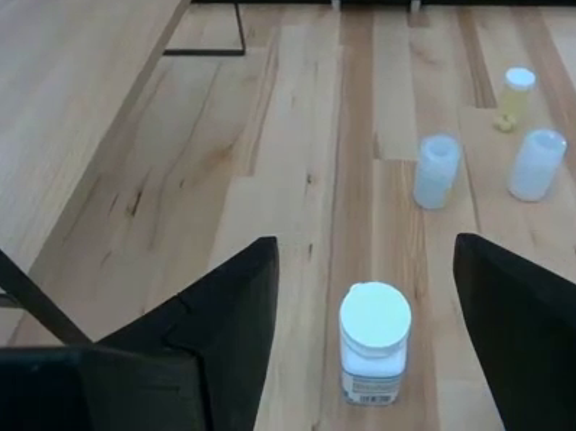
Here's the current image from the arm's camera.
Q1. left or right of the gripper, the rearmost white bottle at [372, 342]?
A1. Hmm, right.

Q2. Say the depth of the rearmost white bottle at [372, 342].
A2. That's 0.247 metres.

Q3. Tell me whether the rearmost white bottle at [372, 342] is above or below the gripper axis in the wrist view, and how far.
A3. The rearmost white bottle at [372, 342] is 0.112 metres down.

